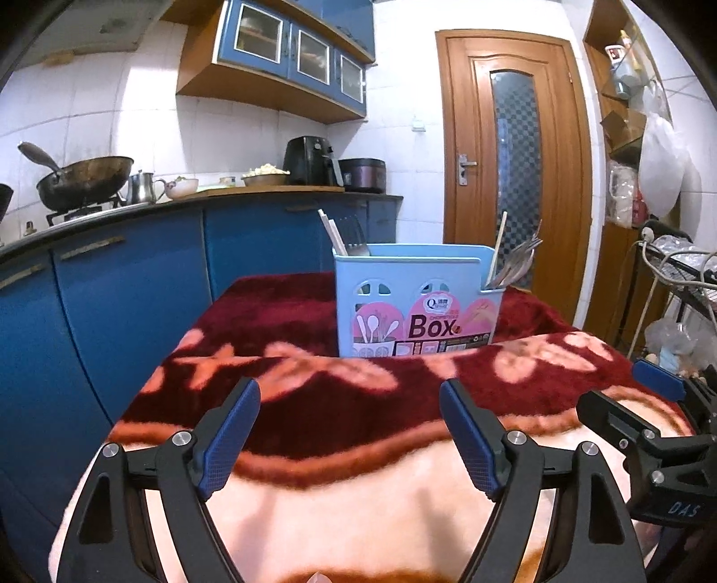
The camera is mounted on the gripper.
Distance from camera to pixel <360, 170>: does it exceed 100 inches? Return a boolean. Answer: False
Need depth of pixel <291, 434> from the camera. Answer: 7.2 inches
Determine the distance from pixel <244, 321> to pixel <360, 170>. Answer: 49.7 inches
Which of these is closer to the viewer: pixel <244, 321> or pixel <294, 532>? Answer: Pixel <294, 532>
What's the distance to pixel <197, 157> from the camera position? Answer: 36.5 inches
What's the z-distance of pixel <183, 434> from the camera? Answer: 2.7 inches
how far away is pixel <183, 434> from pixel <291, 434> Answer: 4.9 inches
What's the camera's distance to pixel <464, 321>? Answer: 11.1 inches
